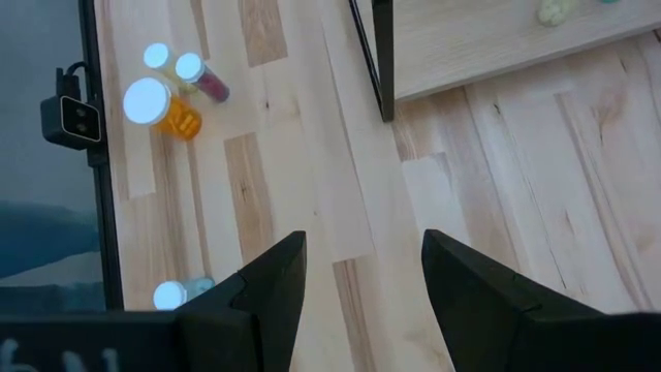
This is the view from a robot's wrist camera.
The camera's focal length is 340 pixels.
gripper pushed 10 centimetres where it points... still short of the white cap at (148, 92)?
Yes.
How far left/right must the TCP travel to sit in line with the white cap at (148, 92) (centimeters)? No need to be exact. Spell it out.
Left nineteen centimetres.
What lateral and vertical jog brings the TCP onto the line toward the yellow bottle at (159, 58) (centimeters)? No need to be exact. Spell it out.
Left eighteen centimetres, up six centimetres.
How much does the wrist need to advance for the fingertips to be even with the yellow bottle at (159, 58) (centimeters)? No need to be exact. Spell it out.
Twenty-five centimetres.
Up-down offset from the TCP line to the white cap at (148, 92), per the wrist camera (centimeters)? No need to be exact. Spell it out.
Up three centimetres.
